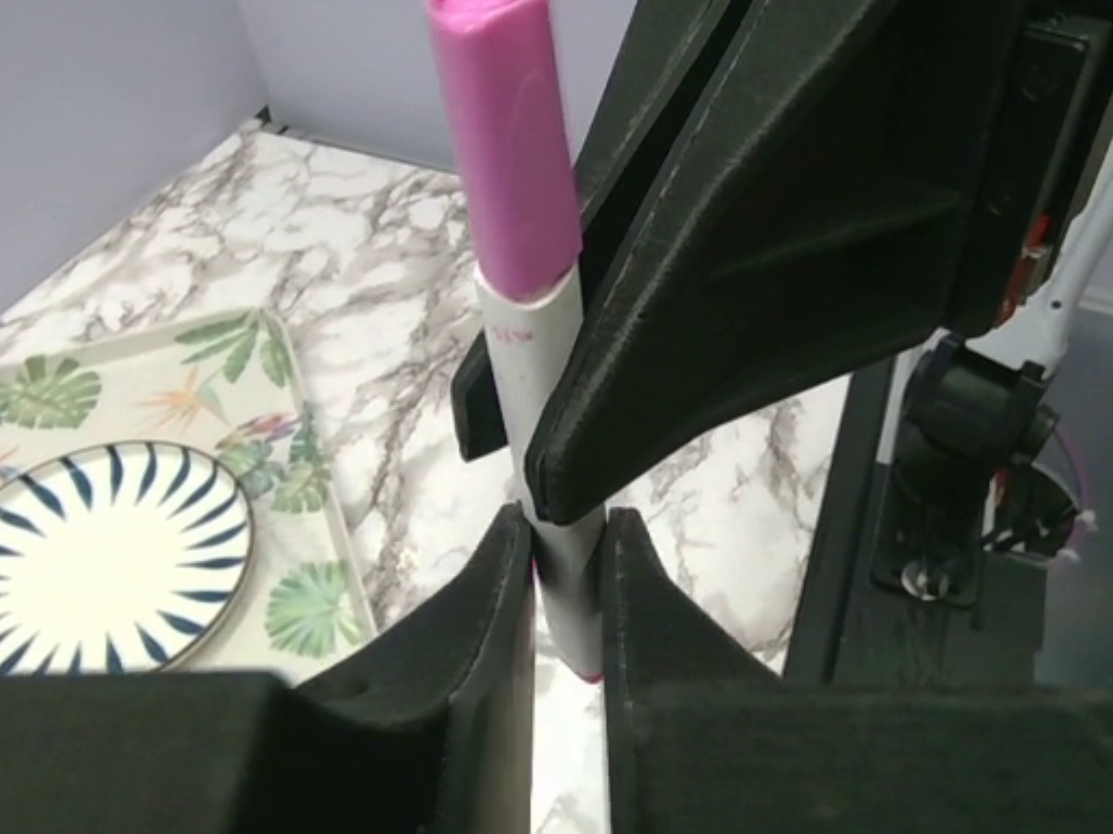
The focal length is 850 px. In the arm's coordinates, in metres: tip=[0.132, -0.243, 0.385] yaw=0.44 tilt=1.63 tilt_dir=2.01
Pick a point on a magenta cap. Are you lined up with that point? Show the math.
Magenta cap: at (488, 22)
Going straight down, the gripper lands at: (575, 528)
Offset right in the image ~ -0.006 m
Offset up in the image ~ -0.010 m (measured in the arm's xy plane; from this camera angle, the point appears above the landing spot)
Image right, in the arm's axes = (cos(yaw), sin(yaw)) = (cos(0.44), sin(0.44)) = (0.905, 0.426)
Image up, in the arm's axes = (-sin(yaw), cos(yaw)) = (-0.426, 0.905)
Move = offset right * image right + offset up * image up = -0.006 * (0.905, 0.426) + (-0.010) * (-0.426, 0.905) = (-0.001, -0.012) m
New position = tip + move = (0.132, -0.243) + (-0.001, -0.012) = (0.131, -0.255) m
Distance to move = sqrt((-0.001)**2 + (-0.012)**2) = 0.012 m
Lined up (within 0.02 m)? 0.012 < 0.02, so yes
